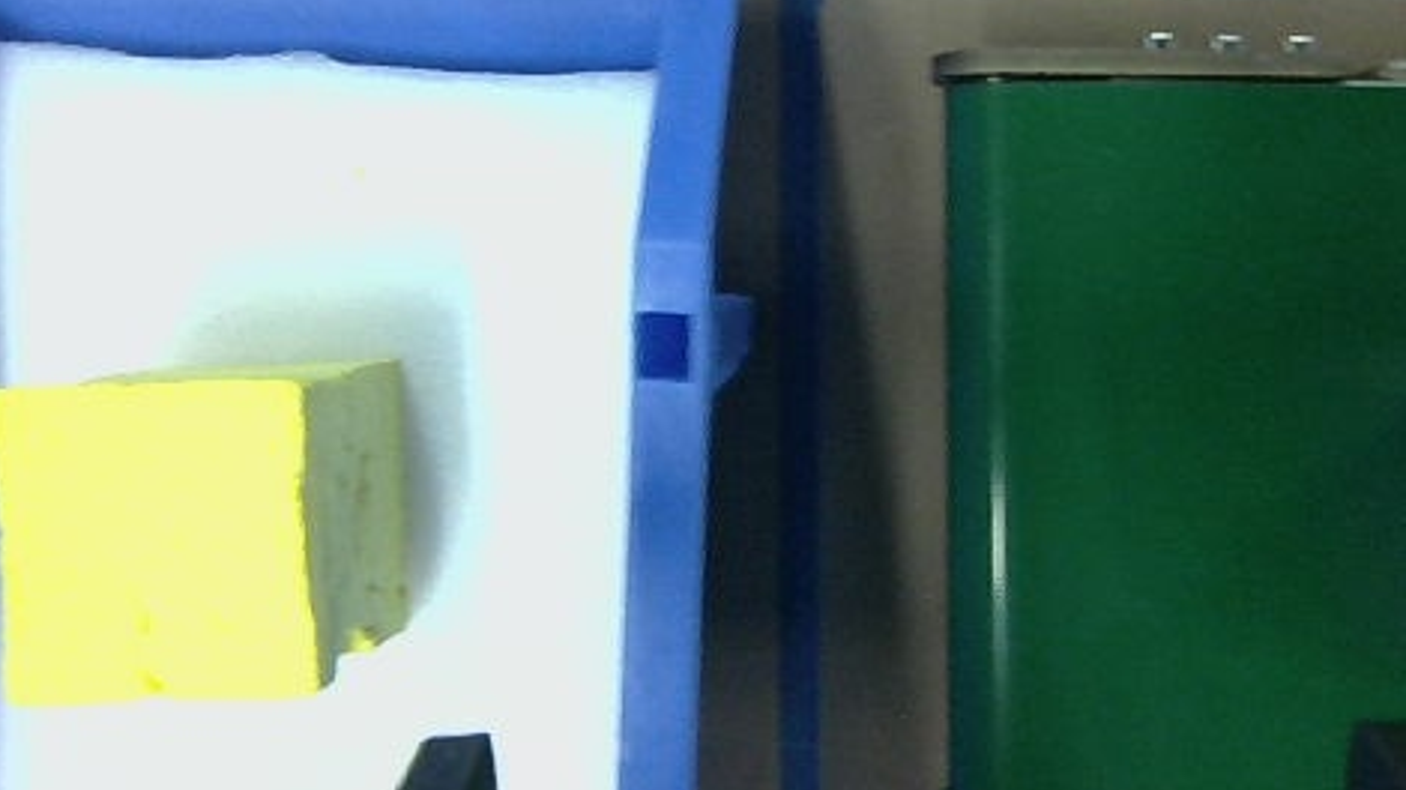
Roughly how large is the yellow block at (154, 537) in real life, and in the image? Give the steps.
Actual size ≈ 7.6 cm
Opposite edges: (0, 545), (403, 525)
Size in the image = sqrt((403 - 0)^2 + (545 - 525)^2) = 403 px
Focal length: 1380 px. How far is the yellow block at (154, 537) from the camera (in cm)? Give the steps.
Distance = focal length * actual size / size in the image = 1380 * 7.6 / 403 = 26.0 cm
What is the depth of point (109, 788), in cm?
31.8
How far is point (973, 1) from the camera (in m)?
0.343
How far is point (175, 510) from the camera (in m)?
0.251
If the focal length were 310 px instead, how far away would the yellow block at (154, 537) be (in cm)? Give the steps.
Distance = focal length * actual size / size in the image = 310 * 7.6 / 403 = 5.8 cm
